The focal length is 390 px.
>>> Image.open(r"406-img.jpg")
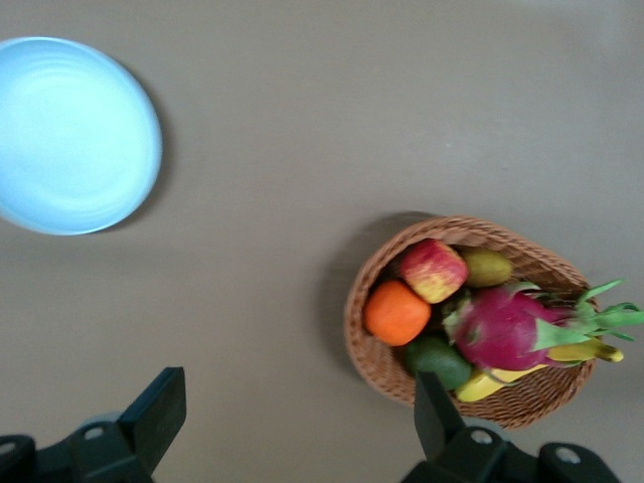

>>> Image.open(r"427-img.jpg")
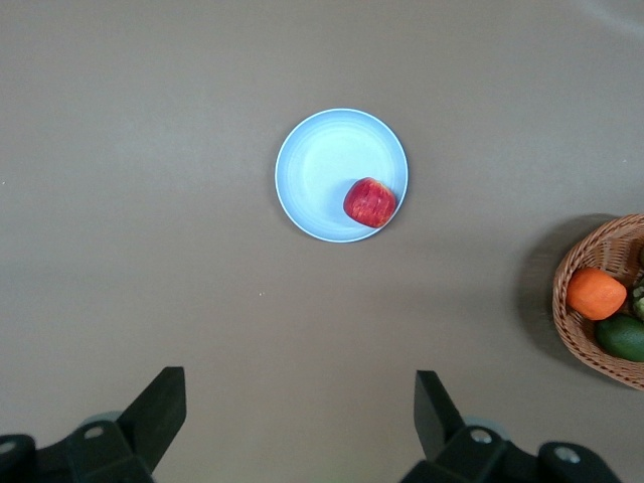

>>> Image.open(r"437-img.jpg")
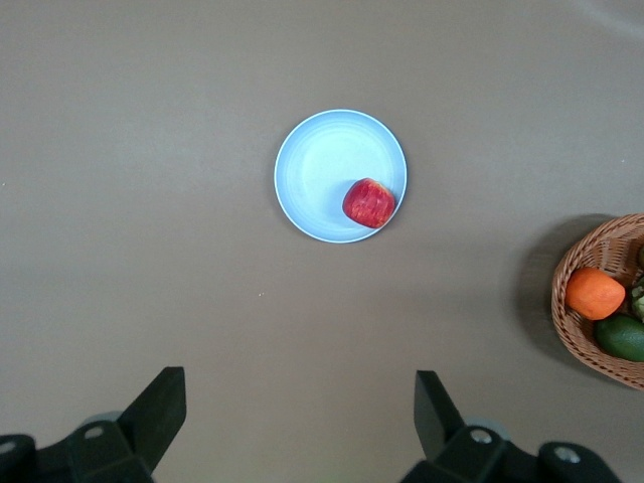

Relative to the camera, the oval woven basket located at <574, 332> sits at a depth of 59.8cm.
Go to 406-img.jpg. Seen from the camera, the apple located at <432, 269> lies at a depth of 42.6cm.
